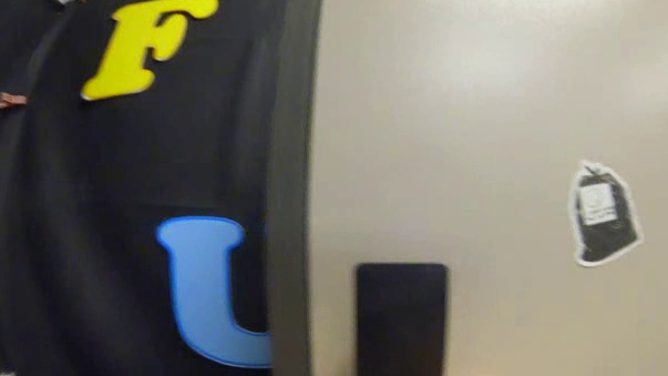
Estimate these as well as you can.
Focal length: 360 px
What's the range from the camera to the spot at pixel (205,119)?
66.0 cm from the camera.
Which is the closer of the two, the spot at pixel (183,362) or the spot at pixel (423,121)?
It's the spot at pixel (423,121).
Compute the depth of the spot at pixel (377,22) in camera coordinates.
I'd estimate 15.4 cm.
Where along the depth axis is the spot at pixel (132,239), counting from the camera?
Roughly 61.6 cm from the viewpoint.
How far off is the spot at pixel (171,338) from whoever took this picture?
Estimated at 56.1 cm.
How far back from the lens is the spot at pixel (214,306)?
It's 55.6 cm away.
